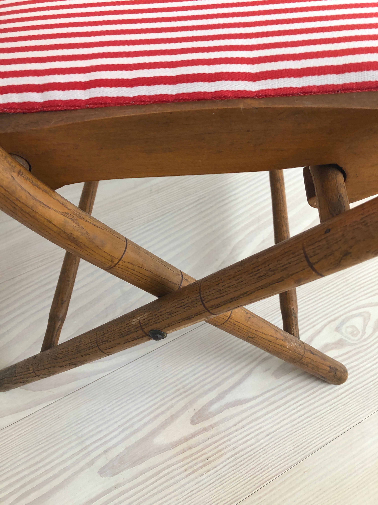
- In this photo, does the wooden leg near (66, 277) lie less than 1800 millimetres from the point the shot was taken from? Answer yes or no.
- yes
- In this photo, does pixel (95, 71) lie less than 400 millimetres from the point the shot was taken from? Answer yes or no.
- no
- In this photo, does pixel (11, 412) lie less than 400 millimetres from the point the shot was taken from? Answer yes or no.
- no
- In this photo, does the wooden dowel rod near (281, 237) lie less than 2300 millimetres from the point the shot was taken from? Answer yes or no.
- yes
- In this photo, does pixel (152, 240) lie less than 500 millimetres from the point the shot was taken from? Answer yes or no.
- no
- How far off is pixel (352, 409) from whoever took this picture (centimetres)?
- 98.2 centimetres
